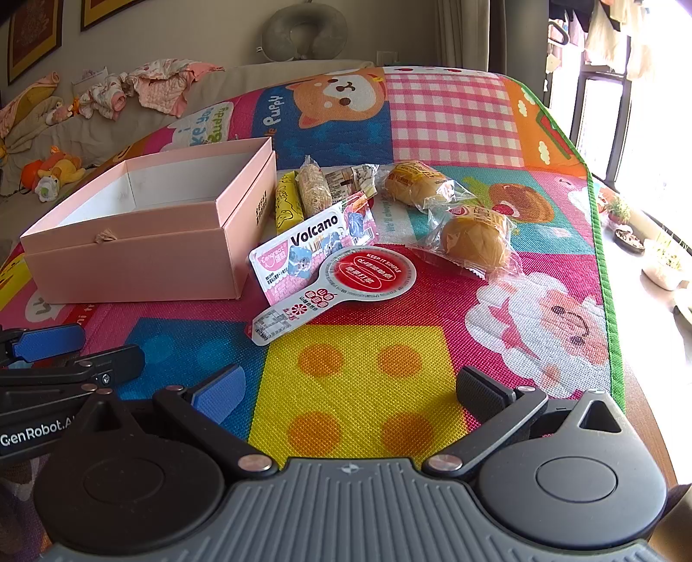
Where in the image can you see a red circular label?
[346,281]

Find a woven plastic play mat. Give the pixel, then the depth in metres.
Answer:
(359, 381), 0.157 metres

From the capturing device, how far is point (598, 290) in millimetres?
216

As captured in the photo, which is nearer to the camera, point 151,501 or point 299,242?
point 151,501

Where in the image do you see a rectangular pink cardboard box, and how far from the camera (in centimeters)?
(143, 234), 16.7 centimeters

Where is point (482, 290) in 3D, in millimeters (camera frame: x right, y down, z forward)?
(94, -1, 216)

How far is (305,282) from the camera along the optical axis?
203 mm

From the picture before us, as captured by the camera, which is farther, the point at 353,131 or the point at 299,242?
the point at 353,131

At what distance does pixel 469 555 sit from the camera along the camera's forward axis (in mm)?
33

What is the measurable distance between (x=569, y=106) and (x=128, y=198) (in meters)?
3.408

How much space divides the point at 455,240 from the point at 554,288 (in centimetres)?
9.6

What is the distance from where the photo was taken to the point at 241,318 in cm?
19.1

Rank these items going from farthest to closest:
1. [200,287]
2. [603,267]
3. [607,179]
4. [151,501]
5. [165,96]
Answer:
[607,179] > [165,96] > [603,267] > [200,287] > [151,501]

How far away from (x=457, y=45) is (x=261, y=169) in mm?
804

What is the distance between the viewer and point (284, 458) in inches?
4.83

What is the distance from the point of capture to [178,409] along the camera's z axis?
7.1cm

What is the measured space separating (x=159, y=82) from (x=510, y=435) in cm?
138.2

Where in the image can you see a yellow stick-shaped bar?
(286, 206)

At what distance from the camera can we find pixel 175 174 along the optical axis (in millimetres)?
308

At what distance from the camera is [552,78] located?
2.202 m

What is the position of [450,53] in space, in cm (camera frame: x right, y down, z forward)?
(28.2, -67.0, 69.7)
